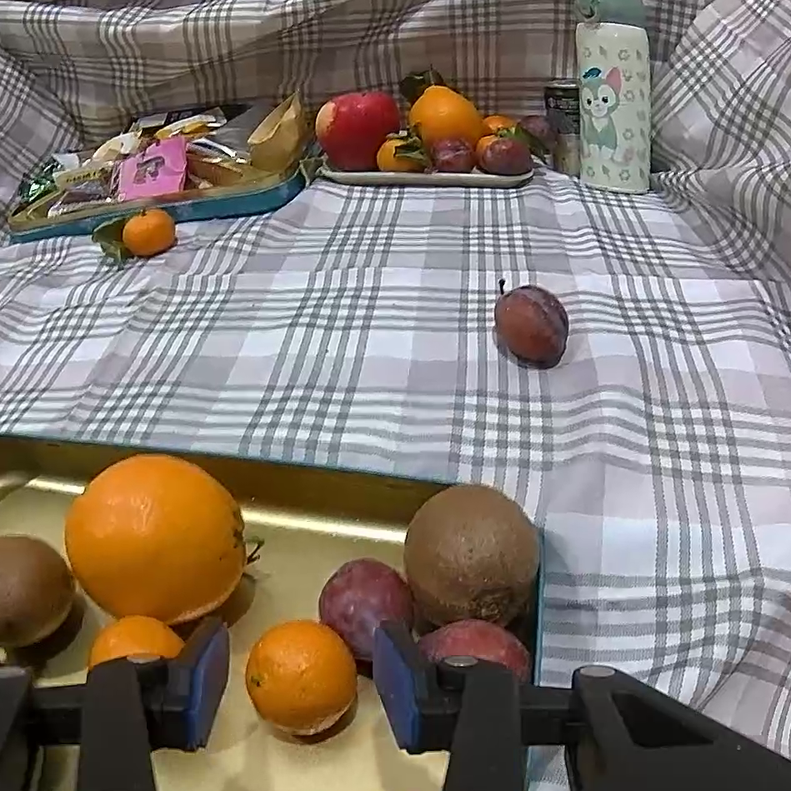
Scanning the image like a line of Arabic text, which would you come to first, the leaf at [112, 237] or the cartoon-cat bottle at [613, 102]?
the cartoon-cat bottle
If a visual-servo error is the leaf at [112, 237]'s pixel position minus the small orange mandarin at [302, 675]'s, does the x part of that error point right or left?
left
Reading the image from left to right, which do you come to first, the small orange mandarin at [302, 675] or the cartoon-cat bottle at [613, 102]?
the small orange mandarin
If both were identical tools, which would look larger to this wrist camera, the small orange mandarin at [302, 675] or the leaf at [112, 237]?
the small orange mandarin
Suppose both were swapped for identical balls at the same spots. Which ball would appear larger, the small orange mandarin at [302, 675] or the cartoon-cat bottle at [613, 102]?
the small orange mandarin
